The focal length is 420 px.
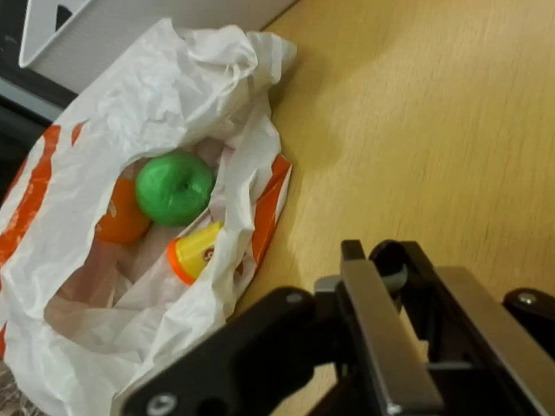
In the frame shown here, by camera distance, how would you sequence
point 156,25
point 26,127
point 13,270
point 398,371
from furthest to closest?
1. point 26,127
2. point 156,25
3. point 13,270
4. point 398,371

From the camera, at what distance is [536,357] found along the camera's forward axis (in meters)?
0.086

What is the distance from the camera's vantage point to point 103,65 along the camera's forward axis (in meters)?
0.505

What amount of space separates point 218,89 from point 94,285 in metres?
0.268

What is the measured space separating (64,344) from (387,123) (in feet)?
1.073

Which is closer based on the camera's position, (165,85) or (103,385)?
(103,385)

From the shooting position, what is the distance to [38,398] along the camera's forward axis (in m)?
0.352

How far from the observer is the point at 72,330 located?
15.65 inches

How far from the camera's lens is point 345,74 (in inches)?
16.86

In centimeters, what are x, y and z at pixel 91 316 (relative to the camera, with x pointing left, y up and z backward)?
(18.1, -10.6, -42.6)

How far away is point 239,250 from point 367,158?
0.466 ft

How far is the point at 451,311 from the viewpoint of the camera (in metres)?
0.117

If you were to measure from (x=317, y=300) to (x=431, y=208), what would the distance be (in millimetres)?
226

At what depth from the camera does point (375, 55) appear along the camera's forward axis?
413mm

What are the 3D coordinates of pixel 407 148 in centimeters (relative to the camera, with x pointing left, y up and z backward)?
(-11.1, 5.0, -35.4)

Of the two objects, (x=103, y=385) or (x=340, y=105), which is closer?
(x=103, y=385)

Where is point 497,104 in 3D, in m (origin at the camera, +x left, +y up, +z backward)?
(-0.170, 0.080, -0.318)

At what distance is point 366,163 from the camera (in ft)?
1.228

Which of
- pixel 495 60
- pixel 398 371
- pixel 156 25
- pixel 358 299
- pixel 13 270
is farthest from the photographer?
pixel 156 25

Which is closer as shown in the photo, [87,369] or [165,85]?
[87,369]

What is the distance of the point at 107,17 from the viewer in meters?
0.467

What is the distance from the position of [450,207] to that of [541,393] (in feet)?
0.843

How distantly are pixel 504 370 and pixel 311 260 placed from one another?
291mm
